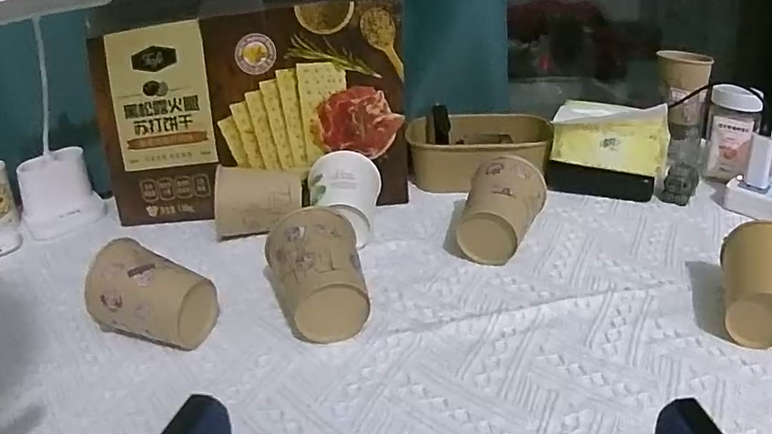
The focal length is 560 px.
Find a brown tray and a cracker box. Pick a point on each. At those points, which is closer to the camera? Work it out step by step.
Brown tray: pixel (442, 168), depth ≈ 60.2 cm
Cracker box: pixel (276, 65), depth ≈ 50.6 cm
Compare the depths: 50.6 < 60.2
Closer: cracker box
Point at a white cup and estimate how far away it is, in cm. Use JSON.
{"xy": [341, 180], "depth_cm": 50.1}
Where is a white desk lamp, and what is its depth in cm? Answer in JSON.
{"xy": [58, 201], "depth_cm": 55.2}
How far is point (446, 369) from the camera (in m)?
0.36
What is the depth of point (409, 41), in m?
0.62
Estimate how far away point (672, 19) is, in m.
1.23
